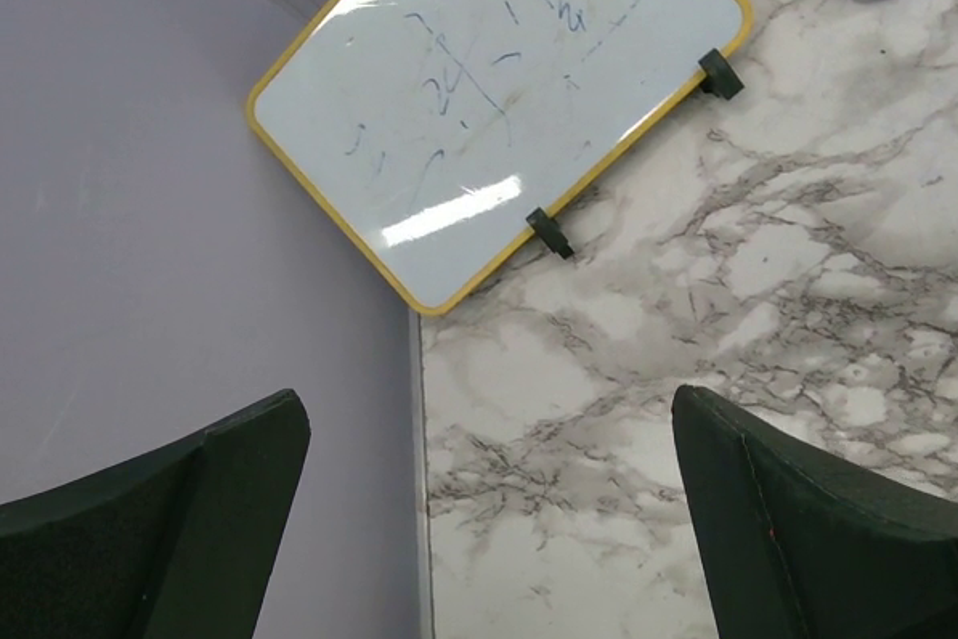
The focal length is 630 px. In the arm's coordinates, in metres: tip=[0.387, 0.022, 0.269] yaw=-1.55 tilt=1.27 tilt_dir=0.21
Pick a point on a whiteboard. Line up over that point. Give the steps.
Whiteboard: at (483, 68)
Going straight down, the gripper lands at: (731, 481)
Gap right in the picture ≈ -0.110 m
Gap up in the picture ≈ 0.267 m
Picture right, in the arm's axes = (cos(yaw), sin(yaw)) = (cos(-1.55), sin(-1.55)) = (0.021, -1.000)
Picture up, in the arm's axes = (-sin(yaw), cos(yaw)) = (1.000, 0.021)
Move = gap right × picture right + gap up × picture up = -0.110 × (0.021, -1.000) + 0.267 × (1.000, 0.021) = (0.265, 0.116) m
New position = tip + move = (0.387, 0.022) + (0.265, 0.116) = (0.652, 0.138) m
Distance to move = √(0.265² + 0.116²) = 0.289 m
Lined up to begin with (within 0.02 m)? 0.289 ≥ 0.02, so no
